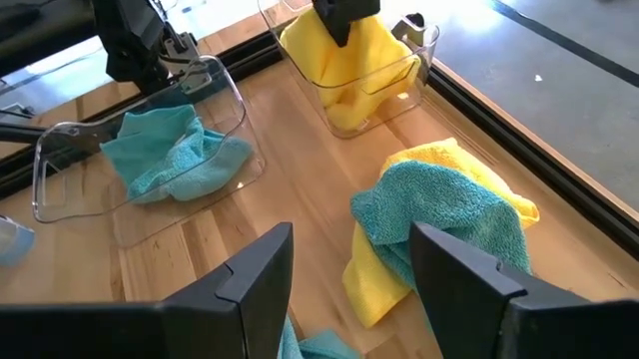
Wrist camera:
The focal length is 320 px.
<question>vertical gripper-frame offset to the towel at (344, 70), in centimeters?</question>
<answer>4.2 cm up</answer>
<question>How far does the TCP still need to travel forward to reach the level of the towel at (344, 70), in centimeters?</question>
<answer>approximately 34.5 cm</answer>
